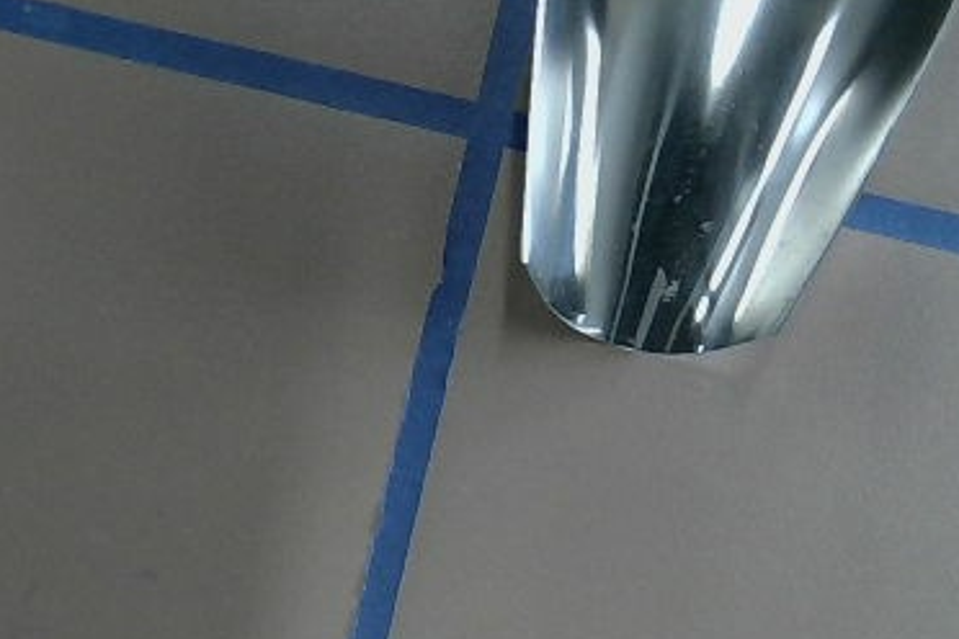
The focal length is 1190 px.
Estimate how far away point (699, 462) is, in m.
0.32
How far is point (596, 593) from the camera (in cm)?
32.5
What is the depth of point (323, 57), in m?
0.32
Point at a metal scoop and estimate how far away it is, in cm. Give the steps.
Position in the image: (712, 189)
Opposite edges: (535, 82), (903, 106)
Size in pixels = √((903 - 535)² + (106 - 82)²) = 369 px
Real size ≈ 8.8 cm
Depth = focal length × real size / size in pixels = 1190 × 8.8 / 369 = 28.4 cm
